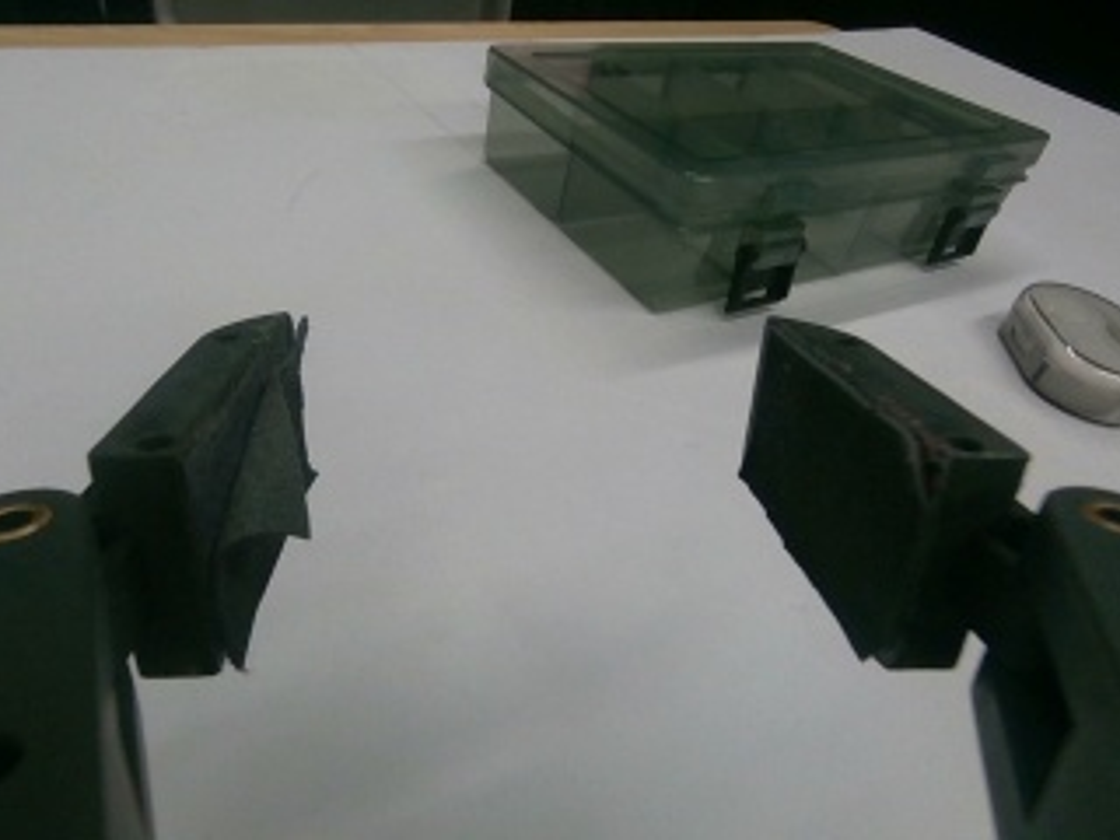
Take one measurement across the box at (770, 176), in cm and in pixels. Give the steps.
Actual size ~ 21.5 cm
Opposite edges: (505, 176), (1023, 176)
Size in the image = 1023 - 505 = 518 px
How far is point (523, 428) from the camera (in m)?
0.209
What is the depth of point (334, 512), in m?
0.177
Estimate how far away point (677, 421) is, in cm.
22.1
